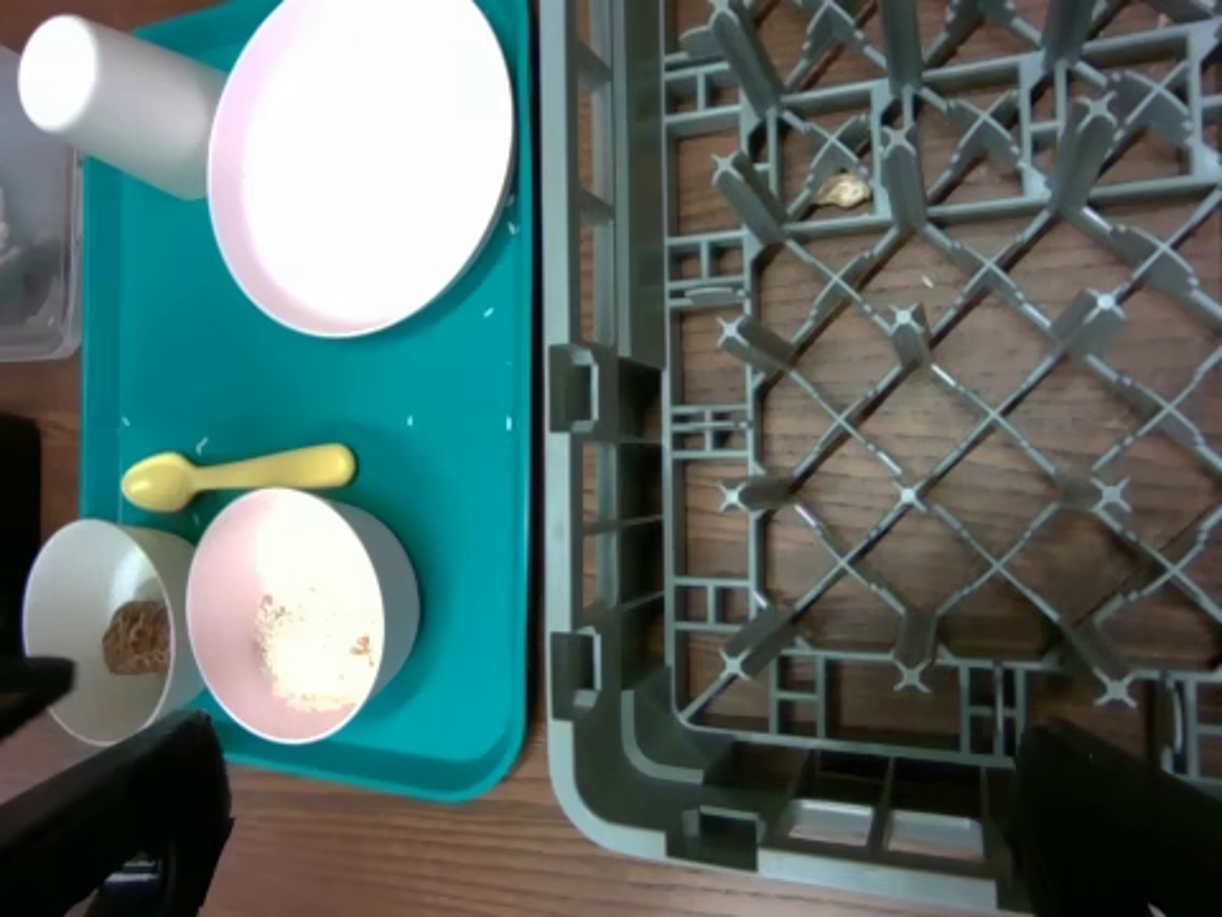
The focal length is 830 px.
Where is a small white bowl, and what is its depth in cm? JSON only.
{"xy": [286, 546], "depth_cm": 41.2}
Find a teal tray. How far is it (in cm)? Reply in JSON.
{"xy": [212, 385], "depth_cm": 46.6}
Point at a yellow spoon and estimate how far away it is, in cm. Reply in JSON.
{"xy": [161, 482], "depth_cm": 45.7}
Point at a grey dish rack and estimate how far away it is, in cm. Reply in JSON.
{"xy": [678, 90], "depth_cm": 35.2}
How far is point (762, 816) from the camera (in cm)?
27.0
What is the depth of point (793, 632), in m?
0.32
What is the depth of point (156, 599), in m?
0.46
